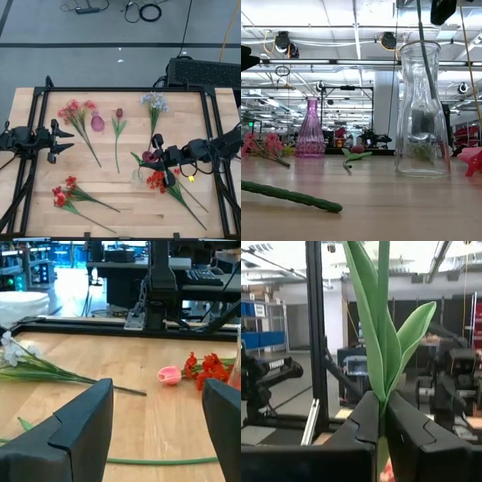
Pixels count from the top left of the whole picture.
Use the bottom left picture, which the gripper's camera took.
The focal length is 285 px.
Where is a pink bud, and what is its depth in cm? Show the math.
Location: (168, 375)
Opposite edges: (157, 375), (181, 375)
Apparent size = 181 - 157 = 24 px
True size ~ 4.4 cm
Depth = focal length * true size / apparent size = 285 * 4.4 / 24 = 52.2 cm
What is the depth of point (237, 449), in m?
0.080
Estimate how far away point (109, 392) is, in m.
0.093
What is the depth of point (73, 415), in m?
0.075
